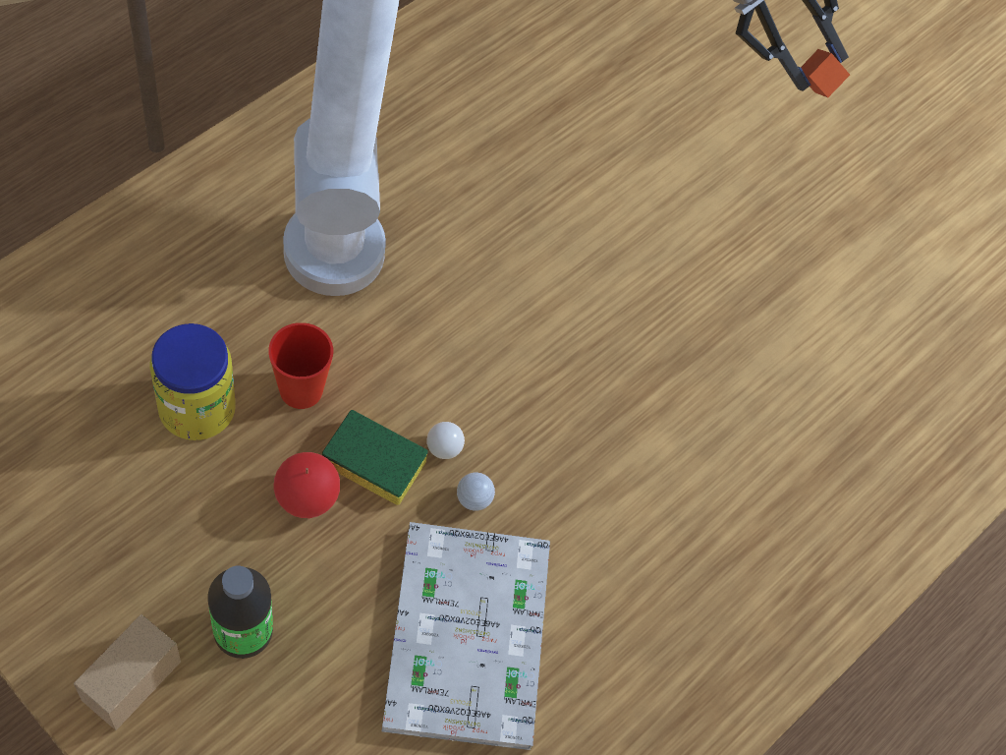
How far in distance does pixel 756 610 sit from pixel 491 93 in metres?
0.760

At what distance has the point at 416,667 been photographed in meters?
1.598

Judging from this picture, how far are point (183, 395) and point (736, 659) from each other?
665mm

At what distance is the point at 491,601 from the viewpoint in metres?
1.642

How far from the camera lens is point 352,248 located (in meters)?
1.782

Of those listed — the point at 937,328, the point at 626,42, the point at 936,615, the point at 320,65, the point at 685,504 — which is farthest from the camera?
the point at 936,615

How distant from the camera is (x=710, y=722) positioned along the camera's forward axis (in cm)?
162.7

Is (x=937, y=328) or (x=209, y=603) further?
(x=937, y=328)

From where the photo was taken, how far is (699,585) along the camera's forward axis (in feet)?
5.573

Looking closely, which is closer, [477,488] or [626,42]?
[477,488]

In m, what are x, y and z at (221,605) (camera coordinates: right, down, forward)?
(-0.279, 0.225, 1.499)

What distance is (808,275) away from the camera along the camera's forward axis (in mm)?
1911

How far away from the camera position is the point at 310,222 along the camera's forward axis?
5.545 feet

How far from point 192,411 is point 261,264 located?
0.258 m

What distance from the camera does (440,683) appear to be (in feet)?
5.226

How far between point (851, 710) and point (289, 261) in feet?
3.783

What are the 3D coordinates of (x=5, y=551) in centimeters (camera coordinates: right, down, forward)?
(-53.4, 18.6, 162.5)
